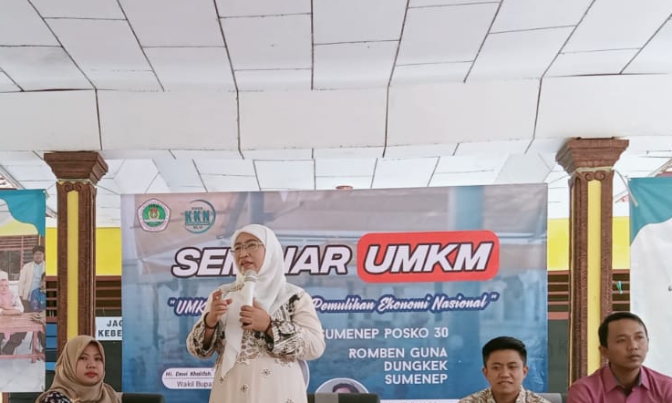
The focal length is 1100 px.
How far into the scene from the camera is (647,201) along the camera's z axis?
6.51m

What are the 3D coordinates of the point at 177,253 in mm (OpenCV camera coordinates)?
(-923, 303, 6347)

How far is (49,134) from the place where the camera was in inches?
248

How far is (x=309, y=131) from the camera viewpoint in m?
6.33

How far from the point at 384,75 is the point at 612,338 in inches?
91.9

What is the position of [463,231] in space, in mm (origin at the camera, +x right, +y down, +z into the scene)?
(716, 172, 6331)

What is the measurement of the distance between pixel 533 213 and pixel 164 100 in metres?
2.19

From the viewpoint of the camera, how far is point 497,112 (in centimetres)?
630

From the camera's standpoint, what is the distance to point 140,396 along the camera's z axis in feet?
15.8

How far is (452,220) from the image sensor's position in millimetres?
6342

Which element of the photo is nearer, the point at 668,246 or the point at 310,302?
the point at 310,302

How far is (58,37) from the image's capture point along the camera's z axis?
5392 millimetres

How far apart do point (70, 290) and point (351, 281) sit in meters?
1.64

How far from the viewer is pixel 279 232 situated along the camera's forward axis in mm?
6367

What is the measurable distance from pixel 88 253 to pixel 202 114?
105cm

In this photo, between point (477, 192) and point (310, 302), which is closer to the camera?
point (310, 302)

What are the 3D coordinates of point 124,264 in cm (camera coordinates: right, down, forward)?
(-124, 37, 635)

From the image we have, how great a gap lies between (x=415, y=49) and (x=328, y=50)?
1.43ft

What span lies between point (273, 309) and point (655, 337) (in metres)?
2.93

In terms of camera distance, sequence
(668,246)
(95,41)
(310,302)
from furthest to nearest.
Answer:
(668,246), (95,41), (310,302)

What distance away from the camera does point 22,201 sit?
6498 millimetres

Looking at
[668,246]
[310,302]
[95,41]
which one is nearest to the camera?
[310,302]

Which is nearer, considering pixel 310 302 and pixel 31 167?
pixel 310 302
